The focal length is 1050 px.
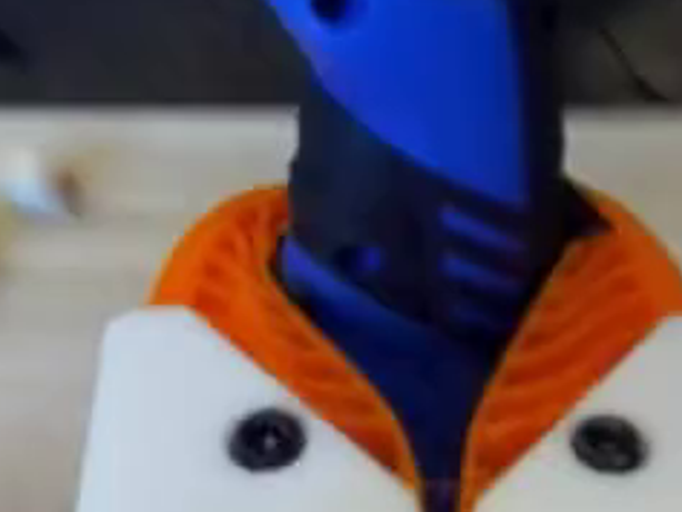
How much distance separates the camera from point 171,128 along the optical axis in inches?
28.17

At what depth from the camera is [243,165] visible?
0.687 m

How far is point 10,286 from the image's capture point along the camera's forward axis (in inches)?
24.89

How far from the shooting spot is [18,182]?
2.139 ft

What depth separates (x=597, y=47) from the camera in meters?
1.761

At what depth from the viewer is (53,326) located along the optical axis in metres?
0.610
